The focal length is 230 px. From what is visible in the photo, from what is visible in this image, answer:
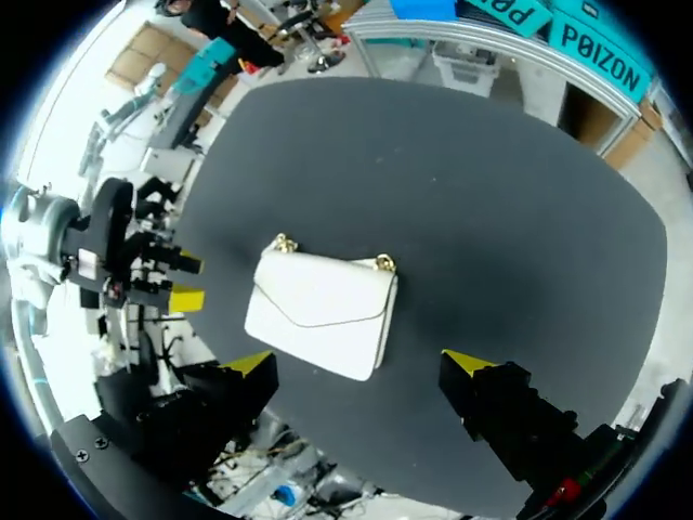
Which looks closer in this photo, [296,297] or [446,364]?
[446,364]

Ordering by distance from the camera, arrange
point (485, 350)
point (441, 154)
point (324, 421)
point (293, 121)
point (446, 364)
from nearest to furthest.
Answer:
point (446, 364), point (485, 350), point (441, 154), point (324, 421), point (293, 121)

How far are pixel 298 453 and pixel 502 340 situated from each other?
3.893 feet

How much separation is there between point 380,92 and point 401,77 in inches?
43.67

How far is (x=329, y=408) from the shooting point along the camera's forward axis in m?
0.321

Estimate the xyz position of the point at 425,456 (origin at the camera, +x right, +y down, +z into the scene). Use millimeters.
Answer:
(103, 292, 259)

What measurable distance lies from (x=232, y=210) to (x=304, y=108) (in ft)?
0.906

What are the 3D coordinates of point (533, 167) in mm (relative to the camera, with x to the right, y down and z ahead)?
(259, -151, 243)

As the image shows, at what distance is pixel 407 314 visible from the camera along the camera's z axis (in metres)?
0.295

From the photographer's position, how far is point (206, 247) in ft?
1.539

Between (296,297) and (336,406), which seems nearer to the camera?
(296,297)

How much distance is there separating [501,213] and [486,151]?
102 millimetres

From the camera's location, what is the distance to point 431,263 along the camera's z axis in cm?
29.0

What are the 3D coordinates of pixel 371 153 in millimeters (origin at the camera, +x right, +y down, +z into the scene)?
(21, -186, 335)

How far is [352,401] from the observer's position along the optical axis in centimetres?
31.0

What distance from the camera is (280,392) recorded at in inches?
14.08

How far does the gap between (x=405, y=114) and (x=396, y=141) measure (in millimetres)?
63

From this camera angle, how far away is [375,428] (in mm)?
292

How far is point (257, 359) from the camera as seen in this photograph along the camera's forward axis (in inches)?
3.34

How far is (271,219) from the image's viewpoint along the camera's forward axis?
0.394m

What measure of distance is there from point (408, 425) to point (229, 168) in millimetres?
657

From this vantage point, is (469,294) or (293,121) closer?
(469,294)

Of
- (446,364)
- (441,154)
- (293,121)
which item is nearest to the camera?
(446,364)
